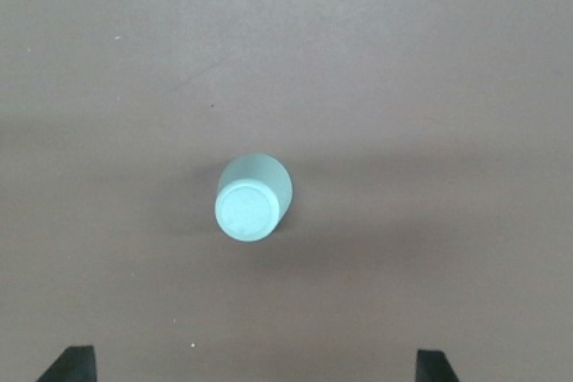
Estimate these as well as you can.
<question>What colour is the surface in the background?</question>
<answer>Greyish brown</answer>
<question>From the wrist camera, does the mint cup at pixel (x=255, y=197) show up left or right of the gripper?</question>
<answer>I'd say left.</answer>
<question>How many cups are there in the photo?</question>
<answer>There is one cup.</answer>
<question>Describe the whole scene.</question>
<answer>A pale blue-green cup sits on a plain, dull surface with soft shadows around it and a few tiny specks scattered about. Two dark gripper fingertips poke in at the bottom edge of the view. Nothing else is on the surface.</answer>
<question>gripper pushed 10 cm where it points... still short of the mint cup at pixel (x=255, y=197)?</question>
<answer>yes</answer>
